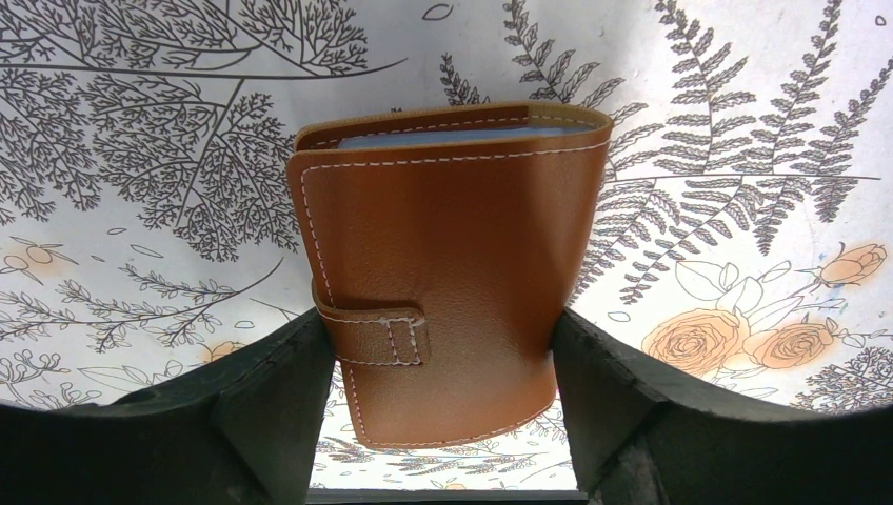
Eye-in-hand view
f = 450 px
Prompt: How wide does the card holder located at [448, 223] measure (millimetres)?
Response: 72 millimetres.

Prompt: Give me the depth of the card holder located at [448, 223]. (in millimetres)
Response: 104 millimetres.

